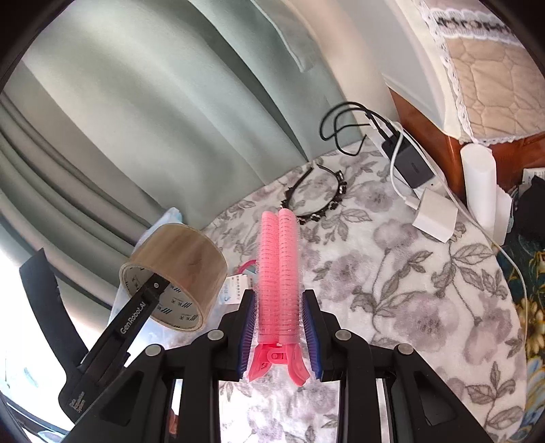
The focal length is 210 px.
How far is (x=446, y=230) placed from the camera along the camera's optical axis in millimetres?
177

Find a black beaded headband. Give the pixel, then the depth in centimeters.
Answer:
(317, 198), 36.8 centimeters

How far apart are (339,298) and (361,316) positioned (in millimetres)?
40

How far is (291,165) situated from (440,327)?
1.303 ft

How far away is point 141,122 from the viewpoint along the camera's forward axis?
0.990ft

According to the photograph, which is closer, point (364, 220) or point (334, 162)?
point (364, 220)

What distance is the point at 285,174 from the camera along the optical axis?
0.449m

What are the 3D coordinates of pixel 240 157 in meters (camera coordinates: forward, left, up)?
(0.418, 0.076, 0.174)

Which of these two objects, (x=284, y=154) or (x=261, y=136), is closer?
(x=261, y=136)

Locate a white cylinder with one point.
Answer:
(479, 184)

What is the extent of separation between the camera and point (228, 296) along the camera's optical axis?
0.338 m

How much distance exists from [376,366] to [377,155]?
36.7 cm

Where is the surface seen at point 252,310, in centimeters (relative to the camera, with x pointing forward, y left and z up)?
(10.7, 1.2, -3.8)

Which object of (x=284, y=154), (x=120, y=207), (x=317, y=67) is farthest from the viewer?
(x=120, y=207)

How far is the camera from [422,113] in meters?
0.186

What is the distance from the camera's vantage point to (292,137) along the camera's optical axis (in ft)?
1.227

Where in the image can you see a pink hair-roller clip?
[279, 273]

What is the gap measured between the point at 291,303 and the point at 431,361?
170mm

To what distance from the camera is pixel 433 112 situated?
6.18 inches

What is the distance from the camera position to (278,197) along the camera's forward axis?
0.444m
